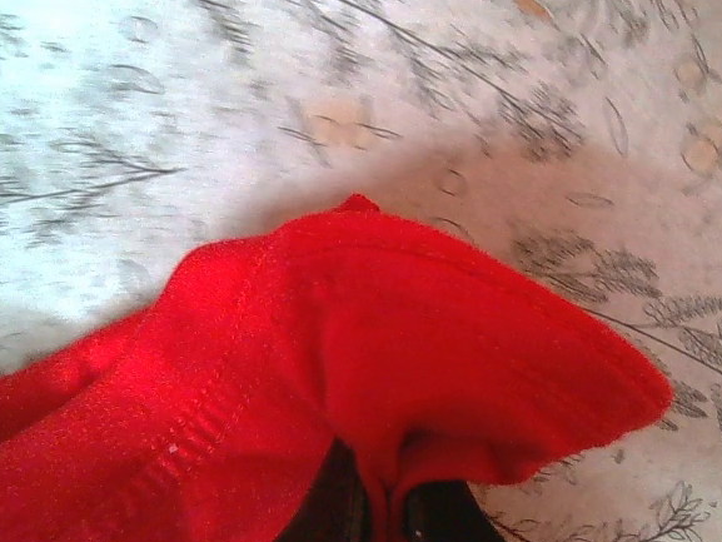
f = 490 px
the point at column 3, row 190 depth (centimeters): 11.0
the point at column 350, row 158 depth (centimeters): 11.2
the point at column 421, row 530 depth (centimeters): 5.5
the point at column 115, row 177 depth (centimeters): 11.0
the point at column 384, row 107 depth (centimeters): 11.3
